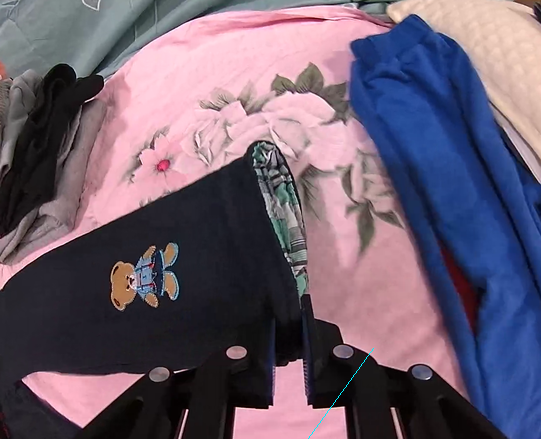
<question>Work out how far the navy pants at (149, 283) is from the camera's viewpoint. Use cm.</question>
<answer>Around 13.2cm</answer>
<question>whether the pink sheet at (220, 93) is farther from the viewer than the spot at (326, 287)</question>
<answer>Yes</answer>
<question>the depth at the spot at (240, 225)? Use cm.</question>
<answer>Around 13.1cm</answer>
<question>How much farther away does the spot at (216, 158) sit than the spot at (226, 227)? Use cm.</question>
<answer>Around 8.5cm</answer>
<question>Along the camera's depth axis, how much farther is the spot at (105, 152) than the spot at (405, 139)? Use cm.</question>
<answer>Around 8.5cm</answer>
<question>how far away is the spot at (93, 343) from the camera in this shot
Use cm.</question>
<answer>Around 12.3cm</answer>
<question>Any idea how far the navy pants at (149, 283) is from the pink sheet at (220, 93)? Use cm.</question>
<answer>Around 20.8cm</answer>
